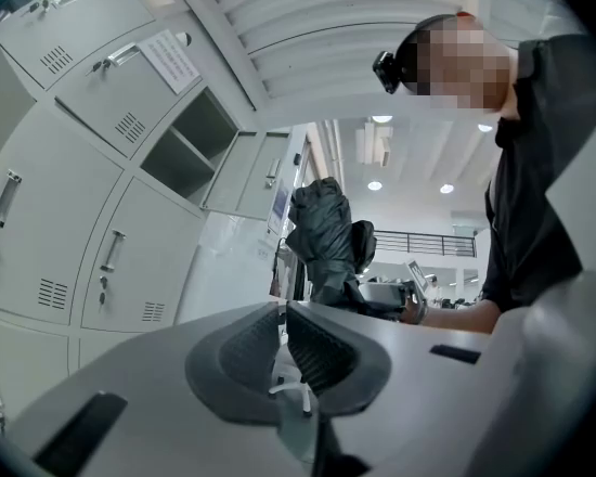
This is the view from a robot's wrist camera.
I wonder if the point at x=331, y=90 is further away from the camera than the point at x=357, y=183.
no

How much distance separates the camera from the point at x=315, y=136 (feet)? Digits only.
11.7

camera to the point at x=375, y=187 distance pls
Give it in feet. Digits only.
17.7

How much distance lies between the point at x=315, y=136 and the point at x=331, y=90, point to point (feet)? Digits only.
9.1

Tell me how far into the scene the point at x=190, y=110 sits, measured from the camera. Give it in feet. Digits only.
1.6

